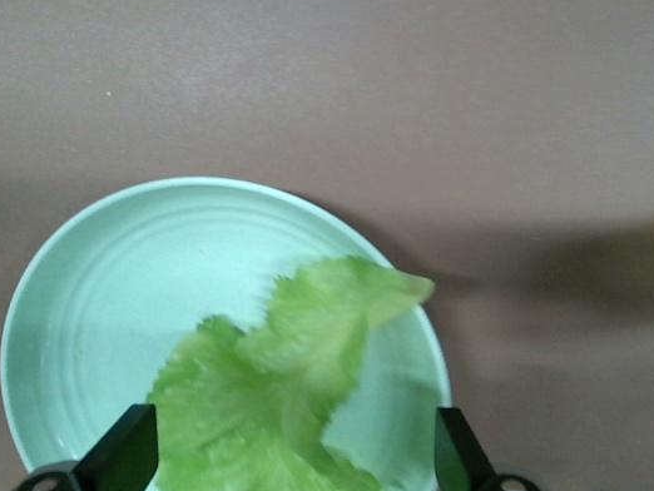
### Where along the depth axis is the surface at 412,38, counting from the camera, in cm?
19.7 centimeters

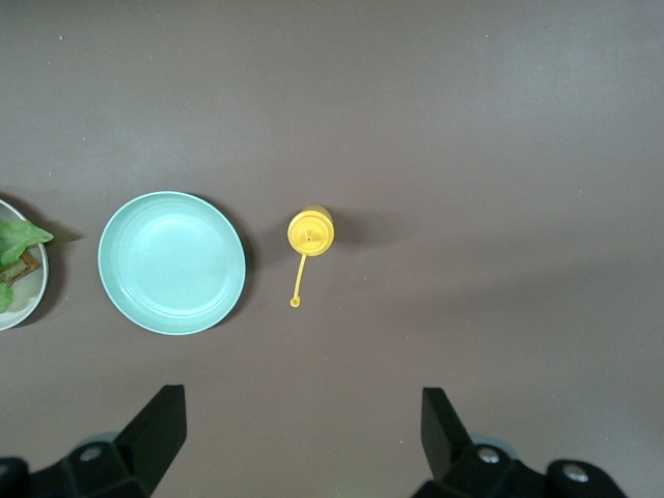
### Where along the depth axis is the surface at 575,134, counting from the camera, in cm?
53.9 centimeters

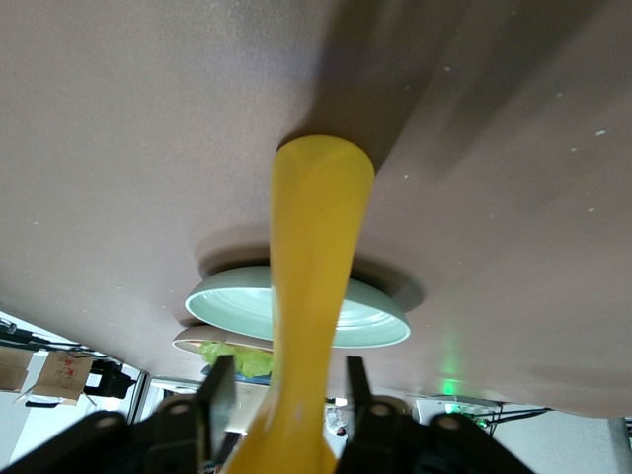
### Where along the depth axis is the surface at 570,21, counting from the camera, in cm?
10.2 centimeters

